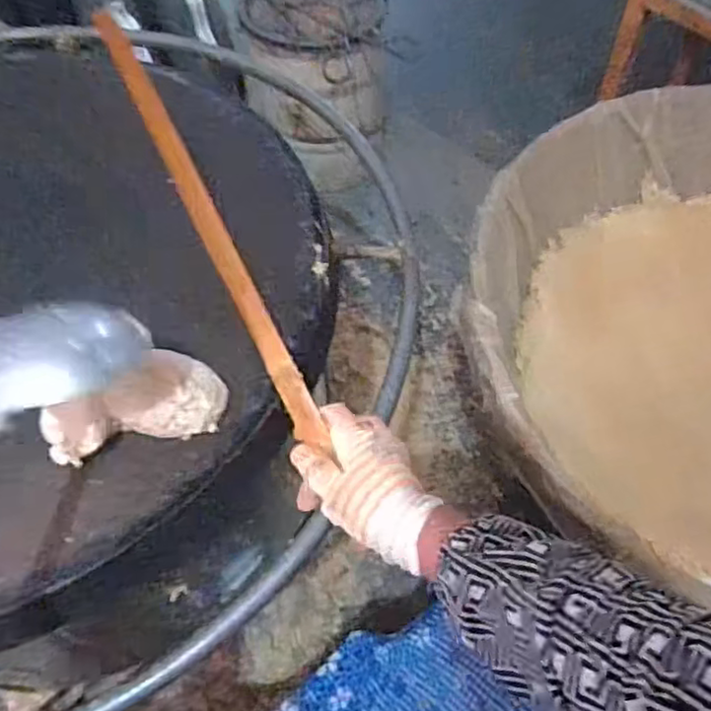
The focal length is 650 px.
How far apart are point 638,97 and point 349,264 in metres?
0.616

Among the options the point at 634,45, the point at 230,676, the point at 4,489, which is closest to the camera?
the point at 4,489

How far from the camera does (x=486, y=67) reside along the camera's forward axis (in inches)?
55.55

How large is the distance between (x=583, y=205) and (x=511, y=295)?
23.3cm

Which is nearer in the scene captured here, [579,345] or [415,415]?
[579,345]

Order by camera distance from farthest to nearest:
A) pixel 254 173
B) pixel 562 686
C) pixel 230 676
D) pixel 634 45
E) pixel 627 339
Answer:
pixel 634 45 → pixel 230 676 → pixel 627 339 → pixel 254 173 → pixel 562 686

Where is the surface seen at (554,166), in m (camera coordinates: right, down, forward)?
(0.277, -0.262, 0.859)

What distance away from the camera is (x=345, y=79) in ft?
3.939

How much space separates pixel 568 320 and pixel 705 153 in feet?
1.185

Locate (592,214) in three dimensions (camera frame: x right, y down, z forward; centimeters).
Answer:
(36.6, -21.8, 95.5)

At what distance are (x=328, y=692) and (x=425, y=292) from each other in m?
0.757

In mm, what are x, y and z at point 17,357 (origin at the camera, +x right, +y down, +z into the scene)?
(-190, 0, 399)

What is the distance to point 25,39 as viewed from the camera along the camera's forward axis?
0.851 meters

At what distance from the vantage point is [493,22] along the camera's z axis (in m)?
1.374

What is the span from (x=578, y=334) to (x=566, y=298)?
0.062 m

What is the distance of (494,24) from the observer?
4.503ft

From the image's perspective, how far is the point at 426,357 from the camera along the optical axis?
1181 millimetres

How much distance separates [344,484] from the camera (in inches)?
18.69

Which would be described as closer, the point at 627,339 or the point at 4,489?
the point at 4,489

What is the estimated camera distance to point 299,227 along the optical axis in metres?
0.634

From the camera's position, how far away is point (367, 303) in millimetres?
1267

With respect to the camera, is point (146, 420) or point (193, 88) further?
point (193, 88)

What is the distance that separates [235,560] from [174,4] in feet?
3.412
